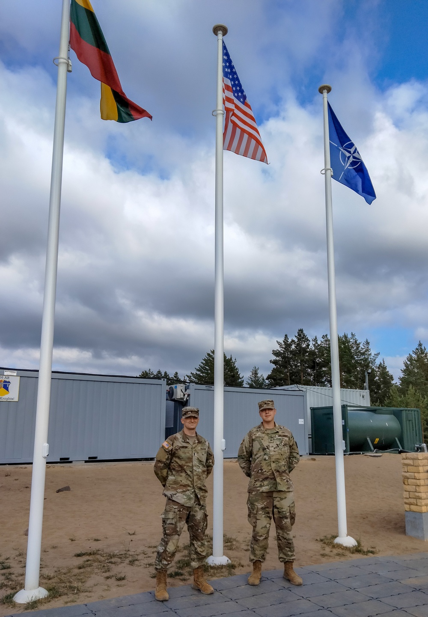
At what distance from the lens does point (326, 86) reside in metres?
8.56

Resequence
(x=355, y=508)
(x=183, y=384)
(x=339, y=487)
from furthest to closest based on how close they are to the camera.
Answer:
1. (x=183, y=384)
2. (x=355, y=508)
3. (x=339, y=487)

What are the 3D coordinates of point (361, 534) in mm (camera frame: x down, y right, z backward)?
(3761, 2449, -8078)

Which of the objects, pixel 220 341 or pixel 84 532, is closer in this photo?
pixel 220 341

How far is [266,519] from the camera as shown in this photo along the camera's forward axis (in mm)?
5254

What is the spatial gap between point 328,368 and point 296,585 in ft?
190

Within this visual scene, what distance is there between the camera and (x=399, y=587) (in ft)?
17.0

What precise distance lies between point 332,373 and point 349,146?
13.8ft

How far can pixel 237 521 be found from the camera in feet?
30.5

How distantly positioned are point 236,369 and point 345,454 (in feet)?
126

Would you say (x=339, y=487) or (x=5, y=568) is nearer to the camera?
(x=5, y=568)

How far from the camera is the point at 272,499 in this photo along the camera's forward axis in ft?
17.5

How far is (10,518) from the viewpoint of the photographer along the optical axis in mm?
9258

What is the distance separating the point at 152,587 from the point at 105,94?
592 cm

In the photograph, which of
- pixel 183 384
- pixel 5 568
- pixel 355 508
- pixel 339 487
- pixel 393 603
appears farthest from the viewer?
pixel 183 384

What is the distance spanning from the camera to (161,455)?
16.8ft

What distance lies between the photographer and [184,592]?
493 cm

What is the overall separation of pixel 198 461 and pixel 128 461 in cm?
1347

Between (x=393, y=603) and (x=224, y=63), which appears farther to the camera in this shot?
(x=224, y=63)

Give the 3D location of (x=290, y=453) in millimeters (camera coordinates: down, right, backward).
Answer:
(1686, 891, -5625)

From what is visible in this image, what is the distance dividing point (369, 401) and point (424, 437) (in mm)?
18663

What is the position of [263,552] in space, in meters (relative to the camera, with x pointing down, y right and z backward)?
(2.63, 0.53, -5.22)

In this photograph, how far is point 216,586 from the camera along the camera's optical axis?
5133 millimetres
